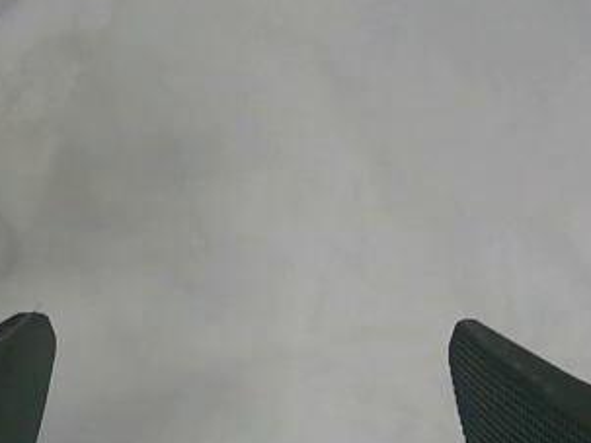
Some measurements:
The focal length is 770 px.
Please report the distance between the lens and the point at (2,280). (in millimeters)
183 millimeters
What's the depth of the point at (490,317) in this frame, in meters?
0.255 meters
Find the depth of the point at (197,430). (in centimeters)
21.9 centimeters
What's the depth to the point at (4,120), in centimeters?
17.3 centimeters
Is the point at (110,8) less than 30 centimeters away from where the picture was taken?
Yes
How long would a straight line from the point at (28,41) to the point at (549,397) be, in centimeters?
13.3 centimeters
